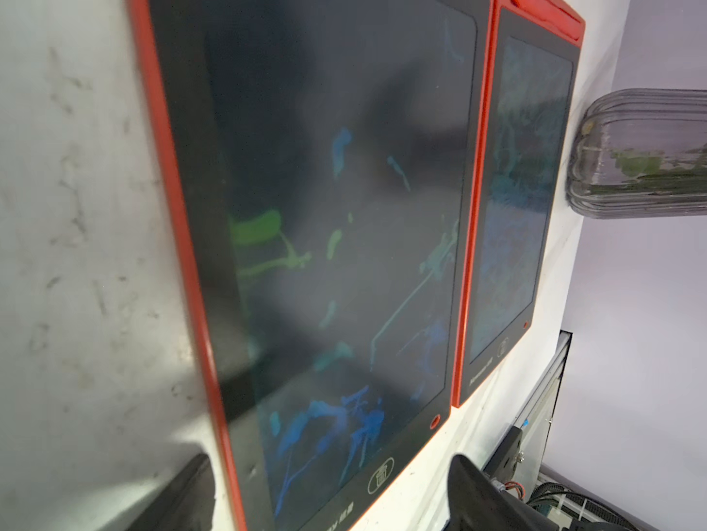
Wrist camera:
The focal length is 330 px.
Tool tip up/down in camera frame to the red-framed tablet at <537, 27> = up
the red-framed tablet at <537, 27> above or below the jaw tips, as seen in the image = above
